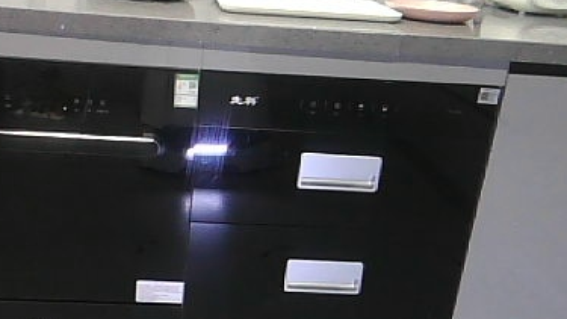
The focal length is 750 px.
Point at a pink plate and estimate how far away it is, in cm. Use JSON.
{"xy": [425, 9], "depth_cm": 153.4}
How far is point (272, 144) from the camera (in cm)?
145.4
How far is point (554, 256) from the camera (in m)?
1.582
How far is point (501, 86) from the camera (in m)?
1.435
